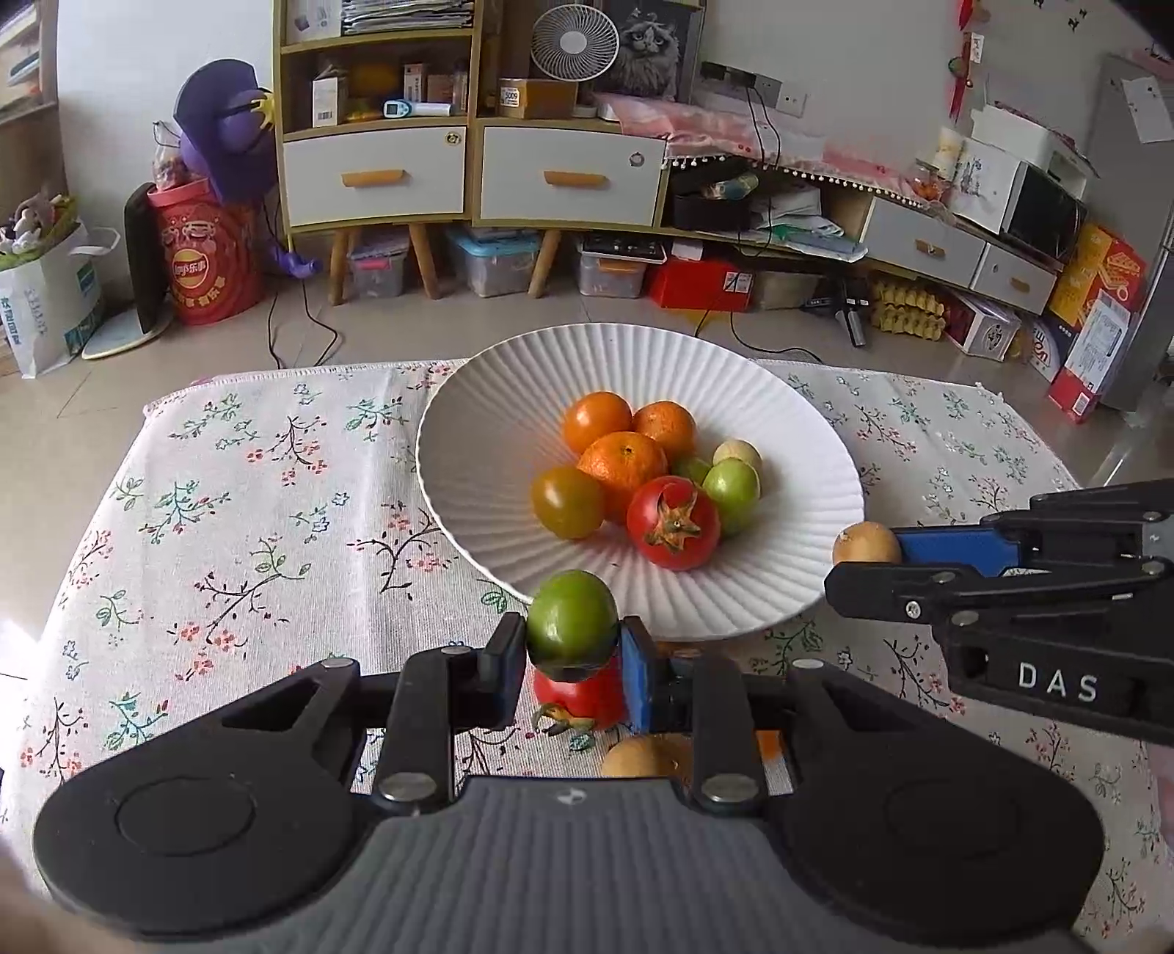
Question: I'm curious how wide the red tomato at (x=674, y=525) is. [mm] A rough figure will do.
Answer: 38 millimetres.

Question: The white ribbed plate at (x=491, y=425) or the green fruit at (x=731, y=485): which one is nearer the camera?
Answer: The green fruit.

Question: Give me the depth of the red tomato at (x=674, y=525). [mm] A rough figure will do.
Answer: 202 millimetres.

